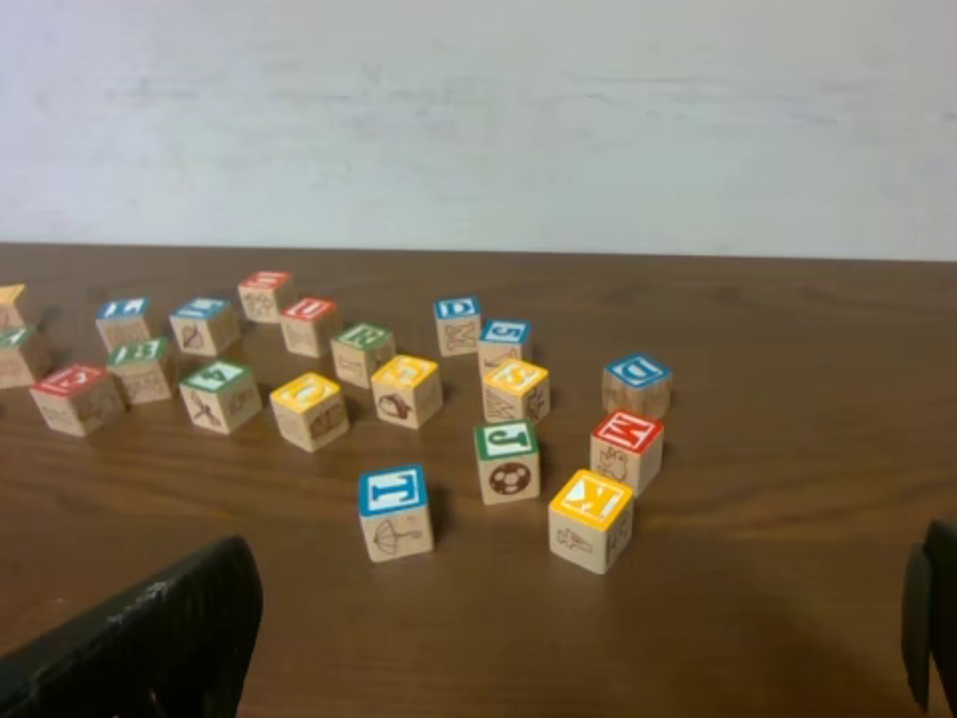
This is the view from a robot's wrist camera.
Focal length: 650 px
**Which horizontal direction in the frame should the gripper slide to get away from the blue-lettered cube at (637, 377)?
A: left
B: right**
A: left

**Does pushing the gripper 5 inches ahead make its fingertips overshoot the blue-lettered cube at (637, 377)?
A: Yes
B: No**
B: No

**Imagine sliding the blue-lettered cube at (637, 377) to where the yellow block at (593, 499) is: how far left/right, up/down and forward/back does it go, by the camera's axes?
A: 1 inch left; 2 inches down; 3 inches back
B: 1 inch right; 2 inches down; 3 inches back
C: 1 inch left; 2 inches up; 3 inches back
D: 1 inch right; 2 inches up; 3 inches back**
A: 1 inch left; 2 inches down; 3 inches back

